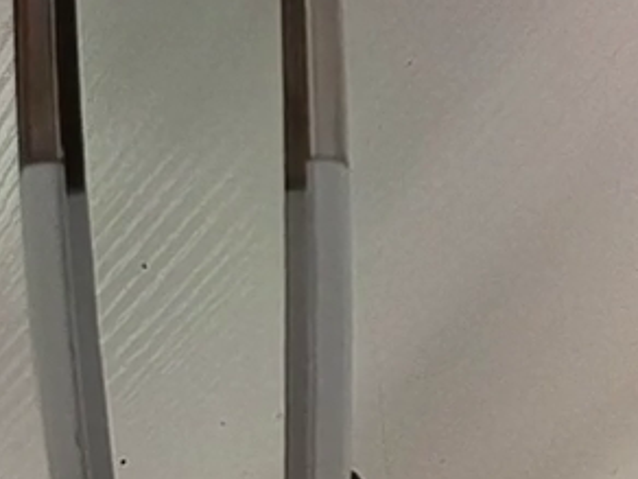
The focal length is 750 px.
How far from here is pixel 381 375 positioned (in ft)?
0.739

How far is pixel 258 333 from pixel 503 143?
0.084 metres

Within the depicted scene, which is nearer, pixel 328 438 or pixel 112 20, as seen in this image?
pixel 328 438

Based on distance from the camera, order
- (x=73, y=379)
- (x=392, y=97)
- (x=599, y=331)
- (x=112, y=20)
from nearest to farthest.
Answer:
(x=73, y=379) → (x=112, y=20) → (x=392, y=97) → (x=599, y=331)

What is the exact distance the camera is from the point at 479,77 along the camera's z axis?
183 millimetres

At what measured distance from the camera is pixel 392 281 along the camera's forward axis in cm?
20.8

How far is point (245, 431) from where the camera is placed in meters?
0.226

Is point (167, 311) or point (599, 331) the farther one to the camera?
point (599, 331)

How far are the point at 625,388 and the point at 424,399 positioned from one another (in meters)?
0.081

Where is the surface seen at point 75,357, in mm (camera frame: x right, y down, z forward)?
(-20, 10, 61)

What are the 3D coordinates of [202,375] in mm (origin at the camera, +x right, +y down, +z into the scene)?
(-33, 39, 212)

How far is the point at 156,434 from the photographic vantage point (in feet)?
0.722

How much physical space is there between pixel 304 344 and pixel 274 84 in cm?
11.8

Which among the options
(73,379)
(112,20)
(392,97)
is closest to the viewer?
(73,379)

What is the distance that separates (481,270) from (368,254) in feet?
0.118

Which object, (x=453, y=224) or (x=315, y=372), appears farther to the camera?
(x=453, y=224)

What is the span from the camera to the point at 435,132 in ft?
0.617

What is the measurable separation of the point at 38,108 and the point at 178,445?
182 mm

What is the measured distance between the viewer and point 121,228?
0.183m

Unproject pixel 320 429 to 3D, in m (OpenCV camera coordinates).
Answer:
(0.000, 0.017, 0.065)

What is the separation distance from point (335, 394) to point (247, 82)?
11.9 centimetres

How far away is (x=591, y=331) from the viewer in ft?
0.777

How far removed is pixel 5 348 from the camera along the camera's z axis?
19.5 centimetres
